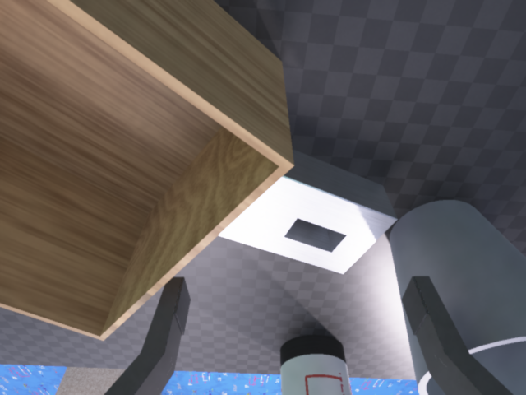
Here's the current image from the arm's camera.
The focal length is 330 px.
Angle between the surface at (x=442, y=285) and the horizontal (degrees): 82 degrees
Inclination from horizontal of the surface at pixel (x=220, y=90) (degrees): 90 degrees
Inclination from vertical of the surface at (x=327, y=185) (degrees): 0 degrees
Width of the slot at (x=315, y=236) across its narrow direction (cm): 1.3 centimeters
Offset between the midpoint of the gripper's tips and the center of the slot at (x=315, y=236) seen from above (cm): 1.2 centimeters
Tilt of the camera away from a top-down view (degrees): 40 degrees
